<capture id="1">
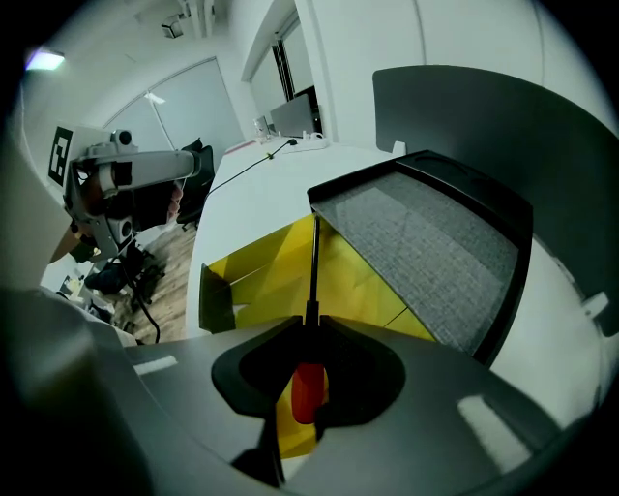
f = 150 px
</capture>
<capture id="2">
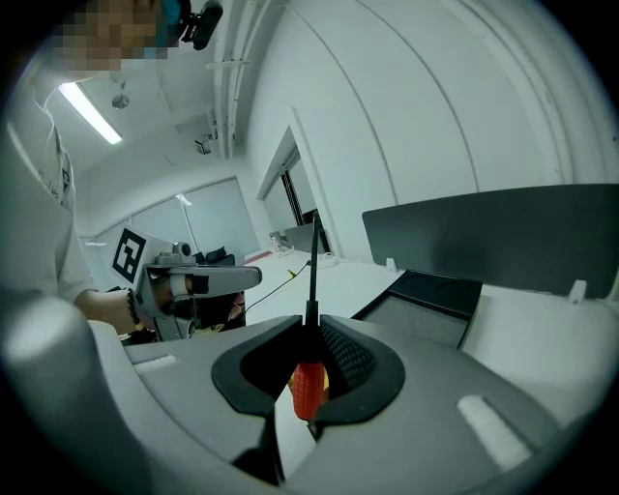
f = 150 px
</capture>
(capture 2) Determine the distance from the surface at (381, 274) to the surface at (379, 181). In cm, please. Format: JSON {"estimate_cm": 39.9}
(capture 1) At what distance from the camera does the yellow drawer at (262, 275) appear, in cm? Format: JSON {"estimate_cm": 18.8}
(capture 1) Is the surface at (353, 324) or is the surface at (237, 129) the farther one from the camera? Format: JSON {"estimate": "surface at (237, 129)"}
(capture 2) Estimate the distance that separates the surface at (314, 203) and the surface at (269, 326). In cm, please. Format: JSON {"estimate_cm": 148.3}
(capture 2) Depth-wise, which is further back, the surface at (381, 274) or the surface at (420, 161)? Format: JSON {"estimate": "surface at (381, 274)"}
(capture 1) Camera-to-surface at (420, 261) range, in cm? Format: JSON {"estimate_cm": 9.6}
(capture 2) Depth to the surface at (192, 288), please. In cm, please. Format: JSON {"estimate_cm": 13.0}
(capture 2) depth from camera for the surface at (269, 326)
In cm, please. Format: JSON {"estimate_cm": 8.4}
